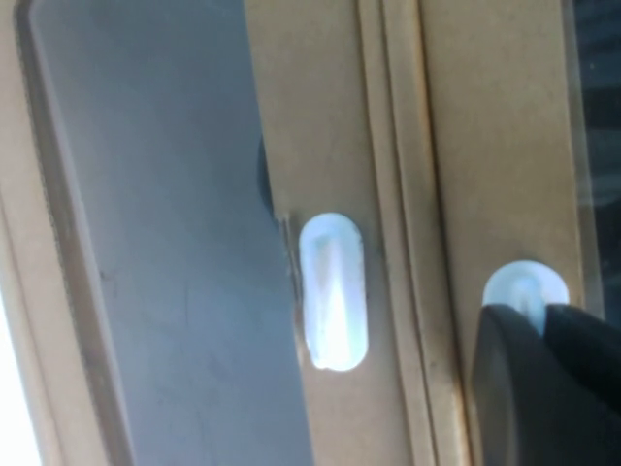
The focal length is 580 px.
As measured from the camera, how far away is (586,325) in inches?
4.05

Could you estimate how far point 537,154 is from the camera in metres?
0.111

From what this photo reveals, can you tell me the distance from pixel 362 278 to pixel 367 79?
42 millimetres

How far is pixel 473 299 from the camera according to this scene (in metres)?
0.120

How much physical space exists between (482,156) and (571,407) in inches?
2.09

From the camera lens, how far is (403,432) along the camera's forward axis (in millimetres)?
132

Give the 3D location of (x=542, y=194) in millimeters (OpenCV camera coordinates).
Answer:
(45, -9, 112)

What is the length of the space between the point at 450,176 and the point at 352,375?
0.050m

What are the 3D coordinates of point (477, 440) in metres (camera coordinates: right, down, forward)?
(0.037, 0.043, 0.126)

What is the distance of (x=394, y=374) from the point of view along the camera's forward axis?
13.0 centimetres

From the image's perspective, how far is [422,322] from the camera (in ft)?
0.409

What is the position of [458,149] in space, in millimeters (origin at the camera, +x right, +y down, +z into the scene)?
(31, -18, 116)

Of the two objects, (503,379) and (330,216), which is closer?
(503,379)

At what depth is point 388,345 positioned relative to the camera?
0.425 ft

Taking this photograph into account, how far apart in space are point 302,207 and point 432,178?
0.029m

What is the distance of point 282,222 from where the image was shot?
13.2 cm

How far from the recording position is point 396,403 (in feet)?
0.431

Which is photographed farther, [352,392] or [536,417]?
[352,392]

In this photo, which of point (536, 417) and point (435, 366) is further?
point (435, 366)
